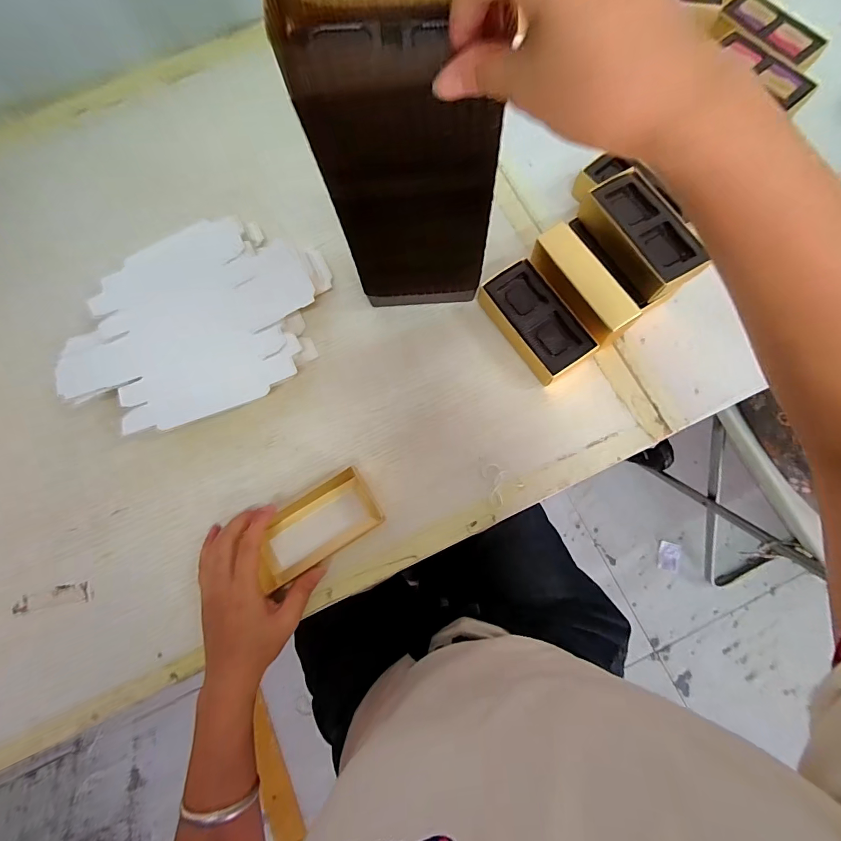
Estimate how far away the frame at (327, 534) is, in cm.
37.2
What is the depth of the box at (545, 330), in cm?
40.1
